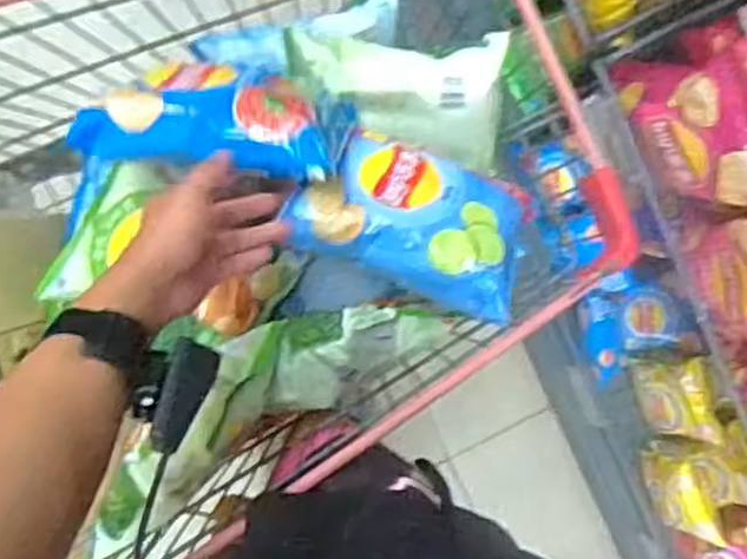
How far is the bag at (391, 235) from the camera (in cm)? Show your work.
Edge pixels: (288, 198), (513, 292)
Real size ≈ 19.9 cm
Apparent size = √((513 - 288)² + (292 - 198)²) = 244 px
Focal length ≈ 830 px
Depth = focal length · real size / apparent size = 830 · 19.9 / 244 = 67.7 cm
